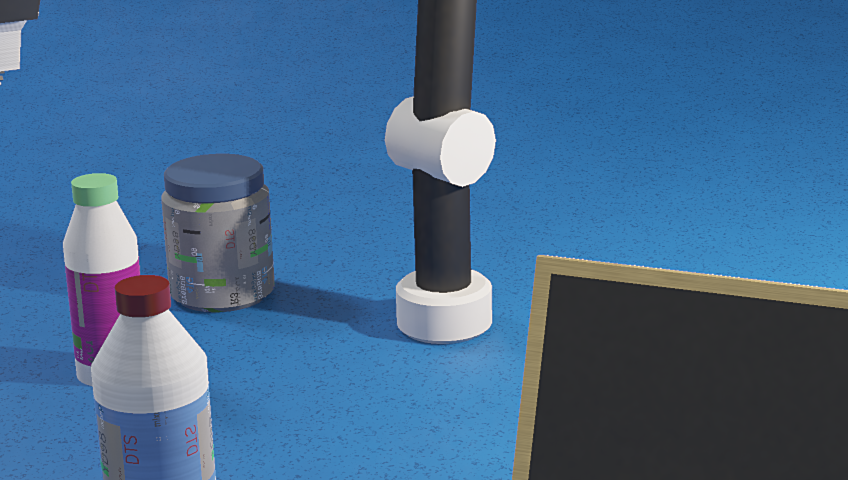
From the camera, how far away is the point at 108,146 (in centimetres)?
174.4

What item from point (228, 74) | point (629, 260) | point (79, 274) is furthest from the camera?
point (228, 74)

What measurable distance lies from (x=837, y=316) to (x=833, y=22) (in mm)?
1260

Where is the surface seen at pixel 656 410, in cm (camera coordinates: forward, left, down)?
(93.3, -11.9, 8.7)

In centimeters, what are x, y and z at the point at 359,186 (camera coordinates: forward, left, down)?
(161.8, 5.7, -4.7)

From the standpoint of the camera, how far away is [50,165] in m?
1.70

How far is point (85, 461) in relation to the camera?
1148 millimetres

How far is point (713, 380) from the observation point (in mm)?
924

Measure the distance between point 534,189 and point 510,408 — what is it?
428 millimetres

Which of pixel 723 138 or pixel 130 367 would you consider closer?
pixel 130 367

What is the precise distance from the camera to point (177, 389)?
1.00 metres

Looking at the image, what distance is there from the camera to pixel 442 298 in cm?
128.7

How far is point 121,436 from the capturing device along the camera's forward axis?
1010 millimetres

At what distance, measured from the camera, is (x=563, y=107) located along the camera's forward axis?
5.976ft

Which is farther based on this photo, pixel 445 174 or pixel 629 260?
pixel 629 260

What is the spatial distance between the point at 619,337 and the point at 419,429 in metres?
0.27

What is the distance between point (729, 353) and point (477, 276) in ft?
1.38

